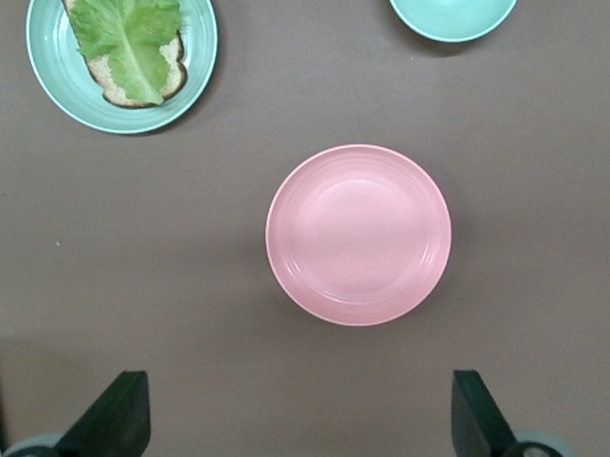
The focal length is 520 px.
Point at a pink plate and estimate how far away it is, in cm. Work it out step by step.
Location: (358, 228)
Edges: (265, 235), (450, 235)
Span in the image = 450 - 265 = 185 px
Real span ~ 19.7 cm
Distance = focal length * real span / span in the image = 520 * 19.7 / 185 = 55.4 cm
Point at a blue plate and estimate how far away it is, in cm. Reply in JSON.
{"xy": [57, 62], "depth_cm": 55.1}
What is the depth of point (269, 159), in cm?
56.7
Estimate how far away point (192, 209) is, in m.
0.57
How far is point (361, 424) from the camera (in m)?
0.60
